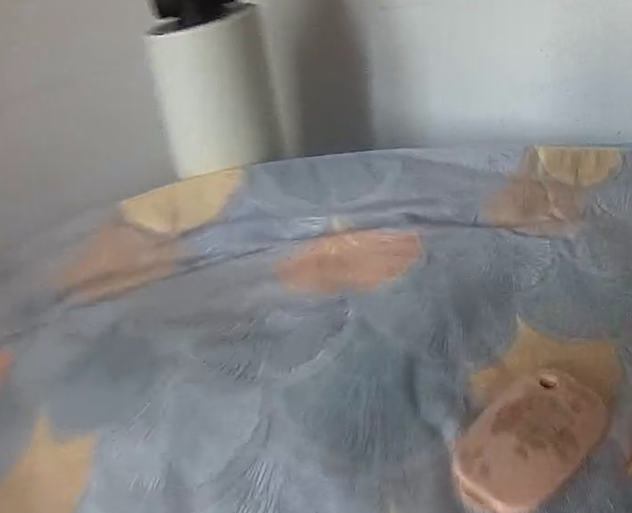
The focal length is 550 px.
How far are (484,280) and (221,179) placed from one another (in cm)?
11.1

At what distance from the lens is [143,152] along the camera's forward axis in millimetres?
301

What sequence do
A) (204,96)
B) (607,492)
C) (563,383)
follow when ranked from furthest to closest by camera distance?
(204,96) > (563,383) > (607,492)

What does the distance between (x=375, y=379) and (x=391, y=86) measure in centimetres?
18.7

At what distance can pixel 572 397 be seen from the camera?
0.513 ft

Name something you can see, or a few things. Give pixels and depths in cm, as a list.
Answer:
- white pole (208, 71): 20.0 cm
- cloth-covered table (167, 430): 16.5 cm

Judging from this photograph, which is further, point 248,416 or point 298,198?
point 298,198

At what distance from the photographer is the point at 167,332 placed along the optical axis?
0.651ft

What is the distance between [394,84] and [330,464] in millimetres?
219

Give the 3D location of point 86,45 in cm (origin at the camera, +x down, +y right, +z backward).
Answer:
(-11.8, -12.4, -26.3)

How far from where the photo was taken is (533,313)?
200 mm

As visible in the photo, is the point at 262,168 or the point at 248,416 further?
the point at 262,168

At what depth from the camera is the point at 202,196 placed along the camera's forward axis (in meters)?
0.220

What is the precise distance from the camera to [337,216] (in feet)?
0.750

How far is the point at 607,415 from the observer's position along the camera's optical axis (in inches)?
5.93

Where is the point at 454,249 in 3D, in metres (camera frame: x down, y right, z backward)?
(-0.004, 0.055, -0.220)

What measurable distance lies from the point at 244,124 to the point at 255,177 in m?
0.022

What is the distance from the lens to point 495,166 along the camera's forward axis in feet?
0.820
